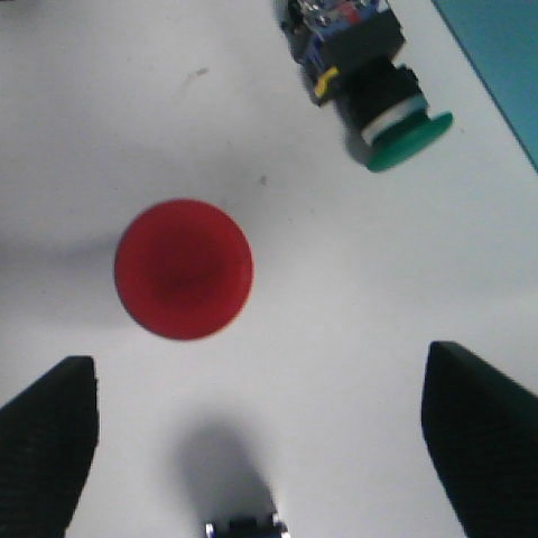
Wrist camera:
Please work out how wide the red button is. Tell me briefly.
Answer:
From the image, the width of the red button is estimated at 39 mm.
